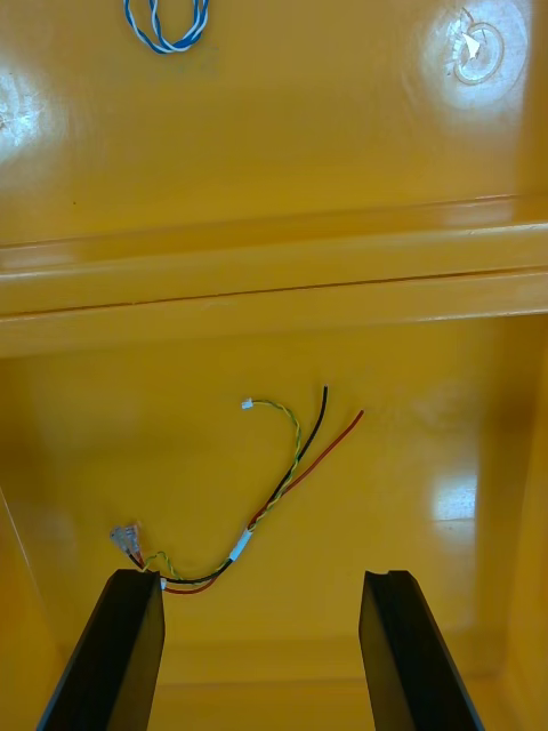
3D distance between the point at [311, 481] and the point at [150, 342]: 14 centimetres
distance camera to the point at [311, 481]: 25 centimetres
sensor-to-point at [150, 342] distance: 16 centimetres
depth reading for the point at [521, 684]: 28 centimetres
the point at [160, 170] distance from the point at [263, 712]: 35 centimetres
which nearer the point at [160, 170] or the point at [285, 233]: the point at [285, 233]
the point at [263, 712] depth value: 31 centimetres
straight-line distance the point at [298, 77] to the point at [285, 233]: 7 centimetres
